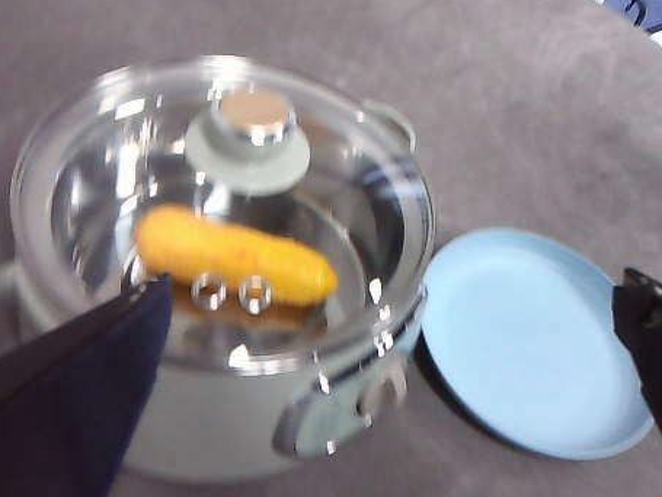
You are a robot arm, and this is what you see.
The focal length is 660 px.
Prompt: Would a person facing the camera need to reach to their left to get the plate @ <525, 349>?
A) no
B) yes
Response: B

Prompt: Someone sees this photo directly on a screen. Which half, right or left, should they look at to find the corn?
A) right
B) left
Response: B

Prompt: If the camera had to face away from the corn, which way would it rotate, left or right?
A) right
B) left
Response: A

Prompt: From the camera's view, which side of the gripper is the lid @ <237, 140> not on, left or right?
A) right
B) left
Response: A

